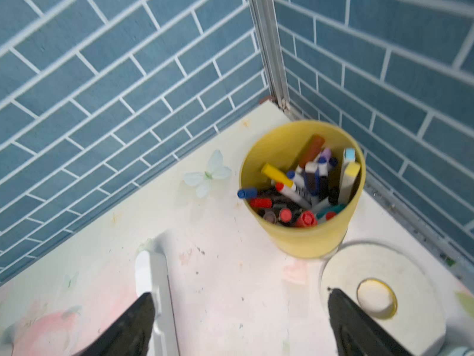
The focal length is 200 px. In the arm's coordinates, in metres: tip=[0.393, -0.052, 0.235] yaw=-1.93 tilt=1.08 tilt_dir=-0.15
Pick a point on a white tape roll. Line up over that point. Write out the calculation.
White tape roll: pixel (410, 307)
Going straight down, the gripper lands at: (296, 315)
Offset right in the image ~ 0.130 m
Offset up in the image ~ 0.007 m
Image right, in the arm's axes = (cos(yaw), sin(yaw)) = (cos(-1.93), sin(-1.93)) = (-0.352, -0.936)
Image up, in the arm's axes = (-sin(yaw), cos(yaw)) = (0.936, -0.352)
Move = offset right * image right + offset up * image up = 0.130 * (-0.352, -0.936) + 0.007 * (0.936, -0.352) = (-0.039, -0.124) m
Goal = tip + move = (0.393, -0.052) + (-0.039, -0.124) = (0.354, -0.176) m
Length of the move = sqrt((-0.039)**2 + (-0.124)**2) = 0.130 m
Already lined up (within 0.02 m)? 0.130 >= 0.02, so no
